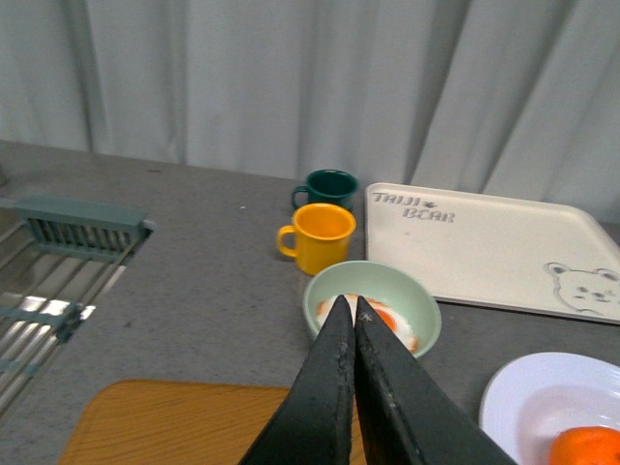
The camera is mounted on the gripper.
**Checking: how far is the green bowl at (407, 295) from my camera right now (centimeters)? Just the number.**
41.7

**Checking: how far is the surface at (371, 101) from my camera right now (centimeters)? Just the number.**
58.8

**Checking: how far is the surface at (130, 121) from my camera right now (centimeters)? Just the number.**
67.1

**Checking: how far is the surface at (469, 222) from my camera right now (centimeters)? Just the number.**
61.2

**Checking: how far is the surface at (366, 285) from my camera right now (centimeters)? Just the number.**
43.6

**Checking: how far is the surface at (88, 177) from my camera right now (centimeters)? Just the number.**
65.5

